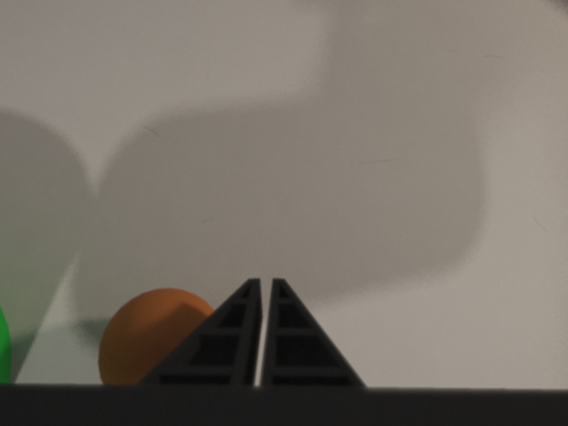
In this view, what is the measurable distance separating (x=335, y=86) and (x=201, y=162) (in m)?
0.100

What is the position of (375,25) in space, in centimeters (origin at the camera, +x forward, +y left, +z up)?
(26.8, -6.5, 13.4)

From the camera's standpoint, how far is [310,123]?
0.211 meters

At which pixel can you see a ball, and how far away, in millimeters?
[147, 333], 107 millimeters

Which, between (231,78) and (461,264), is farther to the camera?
(231,78)

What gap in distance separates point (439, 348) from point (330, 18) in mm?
221

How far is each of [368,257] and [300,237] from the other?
0.034m

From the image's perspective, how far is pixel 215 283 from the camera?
15.8cm

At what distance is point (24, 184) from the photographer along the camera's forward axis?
162mm

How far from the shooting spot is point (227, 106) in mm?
205

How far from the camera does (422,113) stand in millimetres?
233

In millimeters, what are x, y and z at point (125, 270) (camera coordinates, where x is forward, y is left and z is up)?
(153, 65, -23)

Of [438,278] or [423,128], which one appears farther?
[423,128]

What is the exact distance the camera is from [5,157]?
0.546ft

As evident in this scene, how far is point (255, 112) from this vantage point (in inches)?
8.16

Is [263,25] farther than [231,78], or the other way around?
[263,25]

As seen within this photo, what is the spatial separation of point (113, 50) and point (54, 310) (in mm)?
144

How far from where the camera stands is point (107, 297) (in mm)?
147
